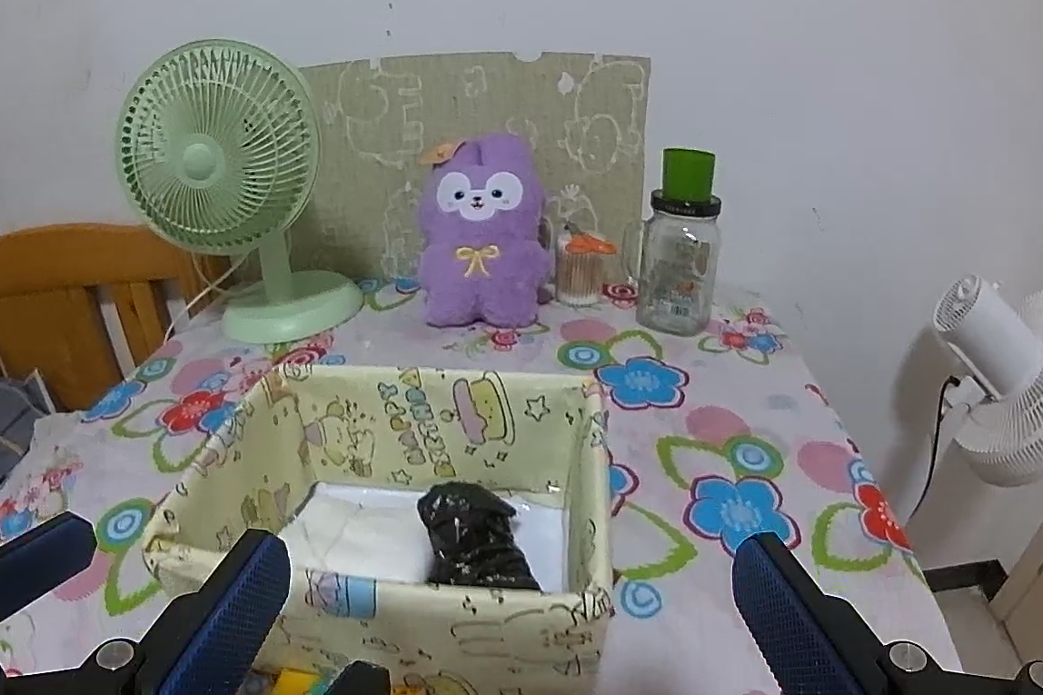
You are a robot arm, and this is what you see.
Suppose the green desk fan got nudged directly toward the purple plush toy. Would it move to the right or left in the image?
right

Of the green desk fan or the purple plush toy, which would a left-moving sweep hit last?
the green desk fan

